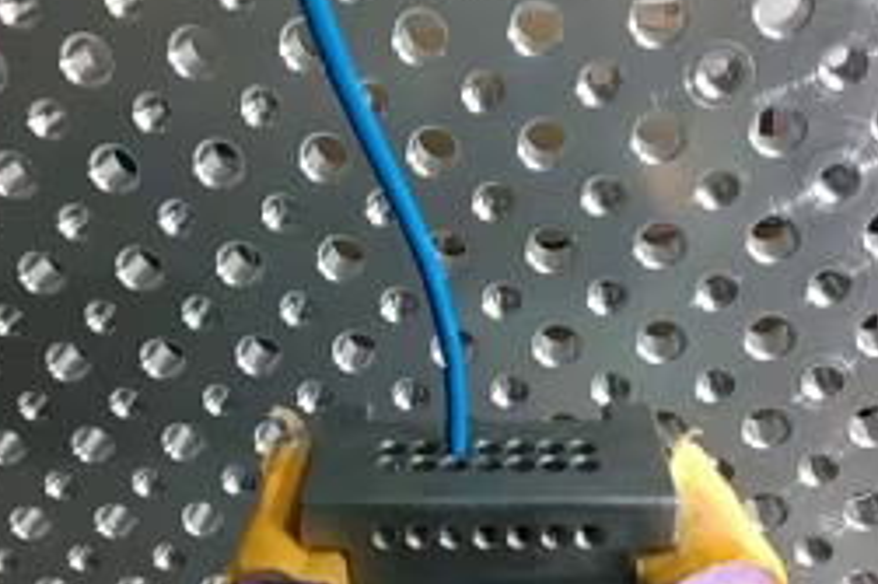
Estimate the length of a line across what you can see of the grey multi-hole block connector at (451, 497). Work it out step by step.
Real size: about 4.0 cm
Edges: (302, 500), (672, 495)
Size in the image = sqrt((672 - 302)^2 + (500 - 495)^2) = 370 px
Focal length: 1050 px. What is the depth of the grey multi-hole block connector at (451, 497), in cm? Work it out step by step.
Distance from the camera = focal length * real size / size in the image = 1050 * 4.0 / 370 = 11.4 cm
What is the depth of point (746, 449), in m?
0.211
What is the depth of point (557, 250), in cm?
20.0
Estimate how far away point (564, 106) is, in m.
0.184
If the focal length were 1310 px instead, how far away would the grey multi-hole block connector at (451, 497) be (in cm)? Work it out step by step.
Distance from the camera = focal length * real size / size in the image = 1310 * 4.0 / 370 = 14.2 cm
